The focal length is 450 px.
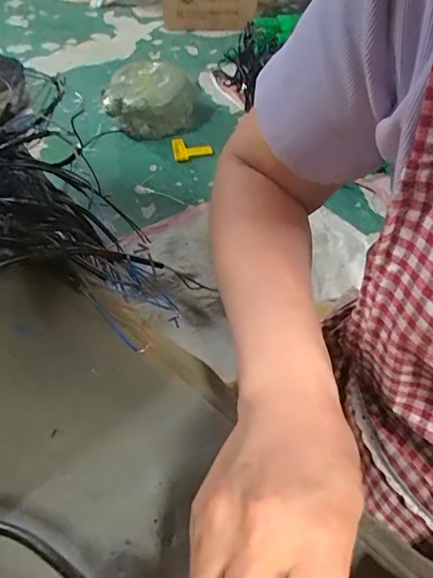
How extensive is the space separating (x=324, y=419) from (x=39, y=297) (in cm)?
23.8

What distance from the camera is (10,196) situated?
1.327 feet

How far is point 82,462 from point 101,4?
8.170 ft

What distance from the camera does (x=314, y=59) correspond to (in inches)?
9.76

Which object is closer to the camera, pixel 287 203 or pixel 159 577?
pixel 159 577

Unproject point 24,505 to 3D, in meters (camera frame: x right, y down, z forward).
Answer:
(-0.106, 0.119, 0.250)

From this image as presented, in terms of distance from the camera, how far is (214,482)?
186mm

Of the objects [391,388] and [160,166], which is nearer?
[391,388]

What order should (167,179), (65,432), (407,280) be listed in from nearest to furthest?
(407,280) < (65,432) < (167,179)

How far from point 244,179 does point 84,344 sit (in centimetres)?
16.0

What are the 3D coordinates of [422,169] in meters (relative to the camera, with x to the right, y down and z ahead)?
(0.089, -0.051, 0.194)

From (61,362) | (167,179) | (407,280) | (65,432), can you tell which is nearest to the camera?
(407,280)

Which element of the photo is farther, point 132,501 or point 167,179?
point 167,179

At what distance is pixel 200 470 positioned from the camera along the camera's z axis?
0.260 m

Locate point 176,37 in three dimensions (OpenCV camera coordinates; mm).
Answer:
(-192, -1219, 2196)

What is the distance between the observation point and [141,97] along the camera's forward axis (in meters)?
1.627

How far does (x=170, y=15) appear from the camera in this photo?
2.185m

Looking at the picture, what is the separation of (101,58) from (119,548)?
2.162 meters

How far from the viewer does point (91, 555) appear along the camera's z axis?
0.768ft

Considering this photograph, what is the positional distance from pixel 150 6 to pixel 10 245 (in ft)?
7.774

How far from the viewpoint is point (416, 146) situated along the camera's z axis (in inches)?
7.63

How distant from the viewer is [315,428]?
196 millimetres

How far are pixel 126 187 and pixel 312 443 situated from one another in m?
1.475
